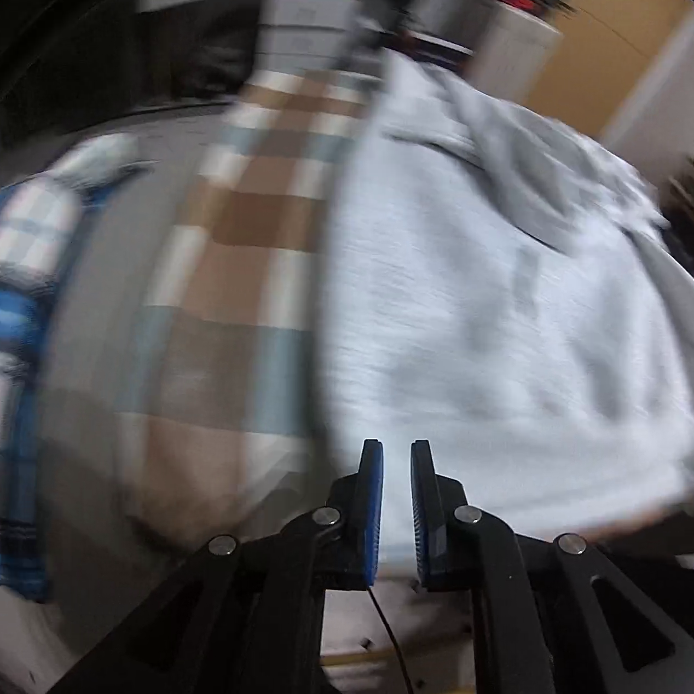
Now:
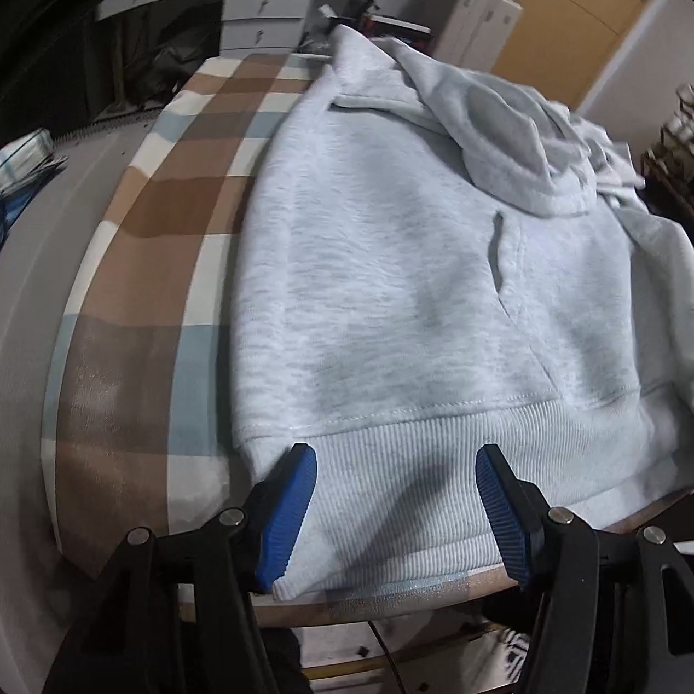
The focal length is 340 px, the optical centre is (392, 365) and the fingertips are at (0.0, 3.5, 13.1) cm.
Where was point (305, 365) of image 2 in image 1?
[378, 367]
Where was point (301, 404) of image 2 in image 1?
[376, 398]
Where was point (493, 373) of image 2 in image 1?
[523, 387]
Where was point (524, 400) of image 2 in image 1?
[547, 412]
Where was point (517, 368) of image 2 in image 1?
[541, 386]
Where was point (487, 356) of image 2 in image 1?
[518, 373]
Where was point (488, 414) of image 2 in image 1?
[519, 420]
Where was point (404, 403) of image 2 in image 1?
[453, 405]
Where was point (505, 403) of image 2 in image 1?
[533, 412]
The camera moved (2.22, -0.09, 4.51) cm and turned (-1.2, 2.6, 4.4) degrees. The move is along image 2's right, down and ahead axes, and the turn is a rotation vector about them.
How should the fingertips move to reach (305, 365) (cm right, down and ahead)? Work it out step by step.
Match in image 1: (378, 367)
Lens distortion: small
Without the rotation = (378, 367) rotated by (1.2, -2.6, -4.4) degrees = (362, 362)
Disparity in x = 362 - 305 = 57 px
Pixels from centre = 362 - 392 = -30 px
Depth = (focal length · move right - pixels from centre · move ahead) / disparity = (340 · 2.22 - (-30) · 4.51) / 57 = (754.8 - (-135.3)) / 57 = 890.1 / 57 = 15.6 cm
Right of the camera = (x - centre x) · depth / focal length = (305 - 392) · 15.6 / 340 = -4.0 cm
Down from the camera = (y - centre y) · depth / focal length = (365 - 365) · 15.6 / 340 = 0.0 cm
From the fingertips = (right, down, depth) - fingertips = (-4.0, 0.0, 15.6) - (0.0, 3.5, 13.1) = (-4.0, -3.5, 2.5) cm
Is that point where the fingertips would close? no
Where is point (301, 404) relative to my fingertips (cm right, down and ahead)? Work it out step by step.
Match in image 1: (376, 398)
Lens distortion: small
Without the rotation = (376, 398) rotated by (1.2, -2.6, -4.4) degrees = (363, 393)
Disparity in x = 363 - 301 = 62 px
Pixels from centre = 363 - 392 = -29 px
Depth = (focal length · move right - pixels from centre · move ahead) / disparity = (340 · 2.22 - (-29) · 4.51) / 62 = (754.8 - (-130.79)) / 62 = 885.59 / 62 = 14.3 cm
Right of the camera = (x - centre x) · depth / focal length = (301 - 392) · 14.3 / 340 = -3.8 cm
Down from the camera = (y - centre y) · depth / focal length = (404 - 365) · 14.3 / 340 = 1.6 cm
From the fingertips = (right, down, depth) - fingertips = (-3.8, 1.6, 14.3) - (0.0, 3.5, 13.1) = (-3.8, -1.9, 1.2) cm
Is that point where the fingertips would close? no
